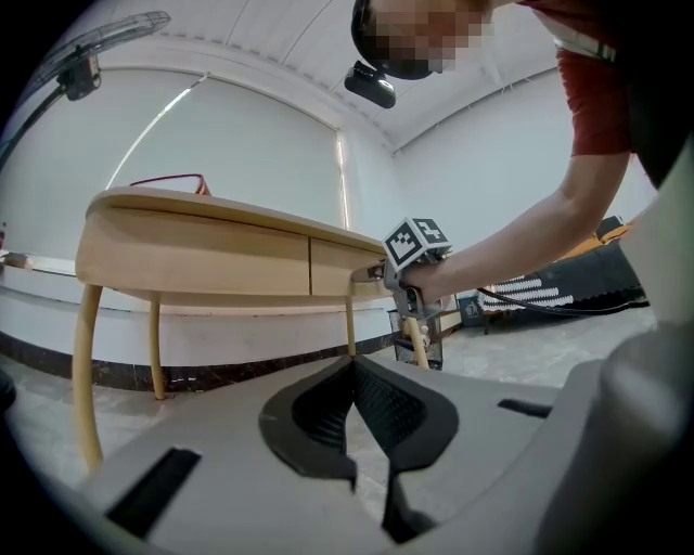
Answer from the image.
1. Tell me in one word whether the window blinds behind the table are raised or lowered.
Lowered
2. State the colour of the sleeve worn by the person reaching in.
The sleeve is red.
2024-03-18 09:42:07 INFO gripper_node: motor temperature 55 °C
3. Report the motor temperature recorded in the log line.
The logged motor temperature is 55 °C.
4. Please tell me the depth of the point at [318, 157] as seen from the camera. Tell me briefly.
About 1.41 m from the camera.
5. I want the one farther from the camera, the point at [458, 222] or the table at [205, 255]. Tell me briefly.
Farther: the point at [458, 222]
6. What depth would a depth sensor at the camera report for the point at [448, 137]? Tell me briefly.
It's roughly 1.66 m from the lens.
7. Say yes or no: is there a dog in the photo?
No, there isn't.
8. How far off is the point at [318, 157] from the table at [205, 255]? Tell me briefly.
It comes to 1.68 m.
